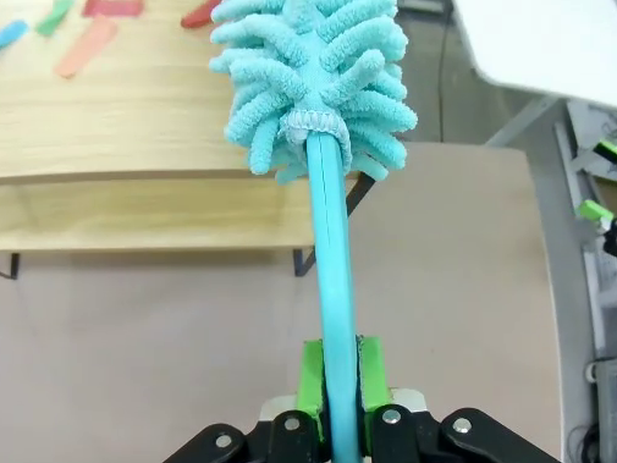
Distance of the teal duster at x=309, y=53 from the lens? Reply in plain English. 12.3 cm or so.
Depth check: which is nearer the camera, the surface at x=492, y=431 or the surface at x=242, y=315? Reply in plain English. The nearer one is the surface at x=492, y=431.
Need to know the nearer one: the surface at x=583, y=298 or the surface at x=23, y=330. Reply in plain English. Going with the surface at x=23, y=330.
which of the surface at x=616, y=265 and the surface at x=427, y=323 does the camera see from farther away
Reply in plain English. The surface at x=616, y=265 is deeper.
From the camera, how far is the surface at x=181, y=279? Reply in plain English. 55.5 cm, roughly.
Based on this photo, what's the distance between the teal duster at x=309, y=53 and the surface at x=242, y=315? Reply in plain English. My estimate is 46.6 cm.
